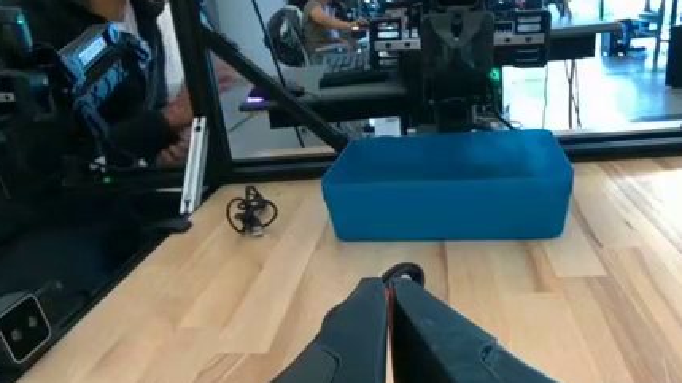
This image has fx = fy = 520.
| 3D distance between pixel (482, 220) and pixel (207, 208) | 38.2 cm |
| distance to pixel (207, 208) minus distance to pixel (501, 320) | 31.2 cm |
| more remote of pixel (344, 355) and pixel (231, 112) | pixel (231, 112) |
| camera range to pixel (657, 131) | 74.3 cm |
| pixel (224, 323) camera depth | 43.9 cm |
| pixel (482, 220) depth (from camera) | 50.0 cm |
